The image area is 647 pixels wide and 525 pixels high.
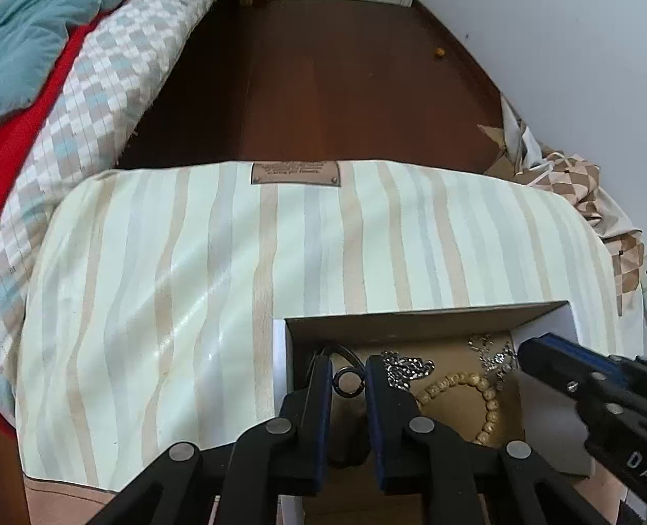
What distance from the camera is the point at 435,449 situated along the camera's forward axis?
0.06 metres

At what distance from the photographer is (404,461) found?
2.50 inches

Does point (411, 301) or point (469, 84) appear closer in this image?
point (411, 301)

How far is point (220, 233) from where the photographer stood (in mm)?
227

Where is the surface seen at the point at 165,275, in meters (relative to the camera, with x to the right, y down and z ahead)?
(-0.115, 0.008, 0.209)

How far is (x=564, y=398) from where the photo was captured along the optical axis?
14.6 cm

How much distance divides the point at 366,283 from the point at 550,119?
41.63 inches

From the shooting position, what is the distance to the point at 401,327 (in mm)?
168

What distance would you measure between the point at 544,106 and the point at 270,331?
45.56 inches

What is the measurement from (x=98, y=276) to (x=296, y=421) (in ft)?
0.72

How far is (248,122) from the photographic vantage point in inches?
36.08

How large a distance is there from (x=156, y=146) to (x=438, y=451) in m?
1.05

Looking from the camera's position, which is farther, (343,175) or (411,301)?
(343,175)

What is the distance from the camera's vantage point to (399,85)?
1.07 metres

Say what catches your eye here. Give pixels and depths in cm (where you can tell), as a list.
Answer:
- silver chain [406,370]
- open cardboard box [421,316]: 15.1 cm
- beaded bracelet [467,386]
- striped cushion [189,293]: 20.6 cm
- small dark ring [347,382]

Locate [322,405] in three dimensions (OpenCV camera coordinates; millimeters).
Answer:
(-1, 42, 87)

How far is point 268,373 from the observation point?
19.0 centimetres

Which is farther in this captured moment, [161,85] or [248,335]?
[161,85]
